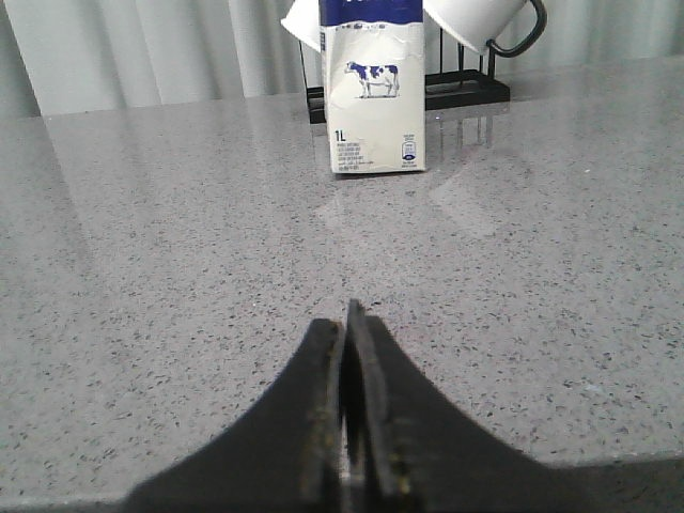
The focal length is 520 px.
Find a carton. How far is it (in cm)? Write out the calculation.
Location: (371, 37)
Endpoints: (323, 86), (423, 85)
Size in pixels = √((423 − 323)² + (86 − 85)²) = 100 px
Physical size ≈ 7.3 cm
Distance = focal length × physical size ÷ size in pixels = 520 × 7.3 ÷ 100 = 38.0 cm
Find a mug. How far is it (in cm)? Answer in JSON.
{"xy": [473, 21], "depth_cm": 53.3}
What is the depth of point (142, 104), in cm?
76.6
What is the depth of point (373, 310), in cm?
25.6
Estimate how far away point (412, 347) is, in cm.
22.9
